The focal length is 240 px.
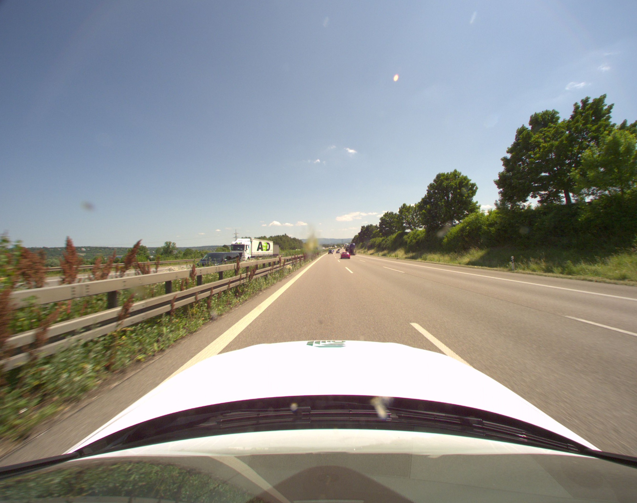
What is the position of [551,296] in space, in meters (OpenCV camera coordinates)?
(7.50, 1.49, 7.81)

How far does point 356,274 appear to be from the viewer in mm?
15461

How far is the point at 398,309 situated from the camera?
6228 mm

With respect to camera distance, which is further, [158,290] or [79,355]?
[158,290]

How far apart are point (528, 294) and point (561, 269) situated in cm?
1136

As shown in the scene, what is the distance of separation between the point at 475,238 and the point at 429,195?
1472 centimetres

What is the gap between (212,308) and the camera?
5.87 m

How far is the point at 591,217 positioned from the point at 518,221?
713cm

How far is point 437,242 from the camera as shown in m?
40.2

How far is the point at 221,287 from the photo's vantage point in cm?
701

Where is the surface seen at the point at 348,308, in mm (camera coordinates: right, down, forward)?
(683, 1559, 6421)

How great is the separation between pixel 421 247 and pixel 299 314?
4548 centimetres

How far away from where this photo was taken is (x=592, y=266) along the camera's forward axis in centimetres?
1418

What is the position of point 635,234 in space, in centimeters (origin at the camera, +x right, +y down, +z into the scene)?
(1997, -99, 1522)

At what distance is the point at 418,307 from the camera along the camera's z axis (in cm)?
645

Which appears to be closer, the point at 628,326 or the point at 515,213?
the point at 628,326

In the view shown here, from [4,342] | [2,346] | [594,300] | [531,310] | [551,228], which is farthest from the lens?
[551,228]

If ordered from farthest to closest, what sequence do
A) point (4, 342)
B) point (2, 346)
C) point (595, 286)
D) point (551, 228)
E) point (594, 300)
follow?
point (551, 228) → point (595, 286) → point (594, 300) → point (4, 342) → point (2, 346)

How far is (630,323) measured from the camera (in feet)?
15.9

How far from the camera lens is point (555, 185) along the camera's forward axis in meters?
25.6

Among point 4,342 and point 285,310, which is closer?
point 4,342

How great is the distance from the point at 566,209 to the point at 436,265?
35.2ft

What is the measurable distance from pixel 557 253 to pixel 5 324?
87.7 feet
